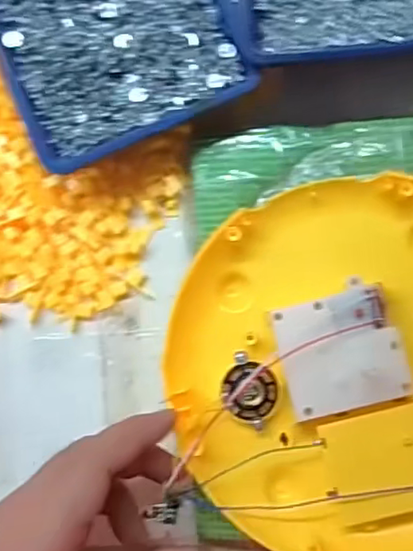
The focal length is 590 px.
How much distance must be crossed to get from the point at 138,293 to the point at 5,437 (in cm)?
11.1

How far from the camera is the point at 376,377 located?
0.27 metres

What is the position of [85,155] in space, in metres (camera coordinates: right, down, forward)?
(-0.061, -0.061, 0.304)

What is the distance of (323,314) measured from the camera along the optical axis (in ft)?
0.90

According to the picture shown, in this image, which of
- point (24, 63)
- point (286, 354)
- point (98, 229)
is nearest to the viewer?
point (286, 354)

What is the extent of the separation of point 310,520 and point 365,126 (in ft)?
0.67

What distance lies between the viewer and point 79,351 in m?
0.34

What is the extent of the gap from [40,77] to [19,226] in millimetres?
82

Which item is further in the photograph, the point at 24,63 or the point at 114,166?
the point at 114,166

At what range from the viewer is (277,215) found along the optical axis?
297mm

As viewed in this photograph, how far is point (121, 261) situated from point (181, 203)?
47 millimetres

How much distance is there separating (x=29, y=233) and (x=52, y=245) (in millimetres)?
14

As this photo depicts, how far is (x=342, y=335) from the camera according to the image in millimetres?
272

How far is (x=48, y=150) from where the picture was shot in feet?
1.00

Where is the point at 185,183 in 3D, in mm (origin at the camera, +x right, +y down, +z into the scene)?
(-11, -52, 329)

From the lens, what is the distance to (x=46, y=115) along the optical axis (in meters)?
0.30

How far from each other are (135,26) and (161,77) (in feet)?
0.10

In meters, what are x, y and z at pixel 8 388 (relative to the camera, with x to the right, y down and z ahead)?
(-0.112, 0.064, 0.342)

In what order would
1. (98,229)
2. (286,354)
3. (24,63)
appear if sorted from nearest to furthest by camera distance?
(286,354) < (24,63) < (98,229)

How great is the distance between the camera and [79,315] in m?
0.33

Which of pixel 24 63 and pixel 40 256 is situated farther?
pixel 40 256

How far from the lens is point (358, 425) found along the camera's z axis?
0.27 m

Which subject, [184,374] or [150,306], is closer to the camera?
[184,374]
